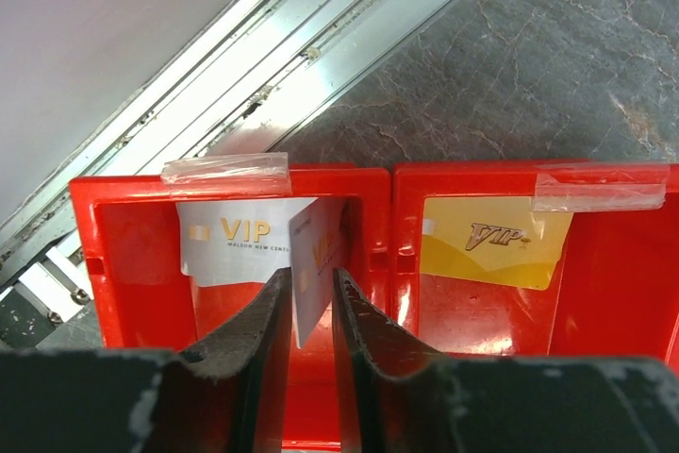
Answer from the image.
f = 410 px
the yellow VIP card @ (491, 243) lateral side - Right.
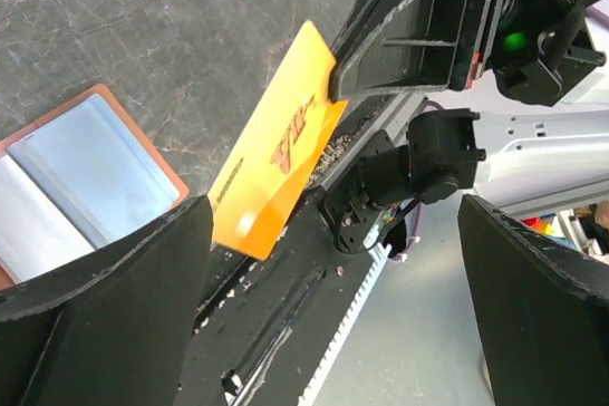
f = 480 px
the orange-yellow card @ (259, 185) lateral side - Left.
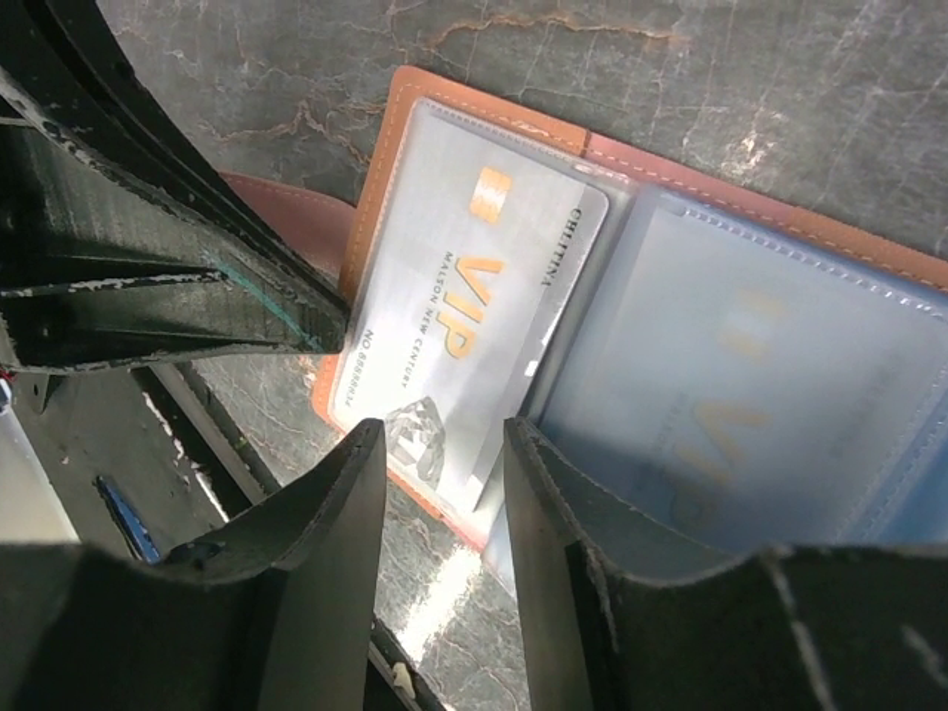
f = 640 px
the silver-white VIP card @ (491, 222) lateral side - Right.
